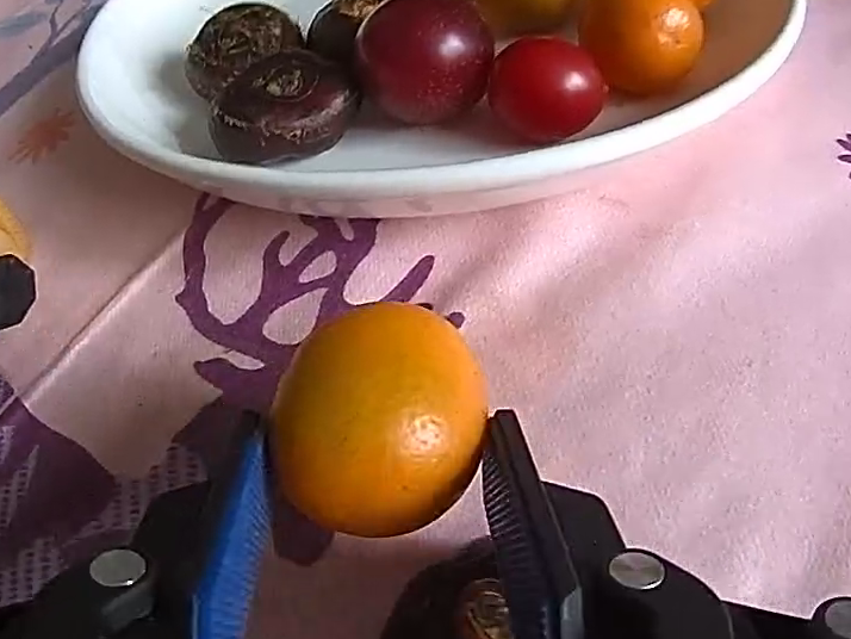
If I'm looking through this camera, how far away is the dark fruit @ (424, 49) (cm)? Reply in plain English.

The dark fruit @ (424, 49) sits 19.3 cm from the camera.

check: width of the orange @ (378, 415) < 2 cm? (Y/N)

N

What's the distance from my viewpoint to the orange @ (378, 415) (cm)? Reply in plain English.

Seen from the camera, the orange @ (378, 415) lies at a depth of 10.9 cm.

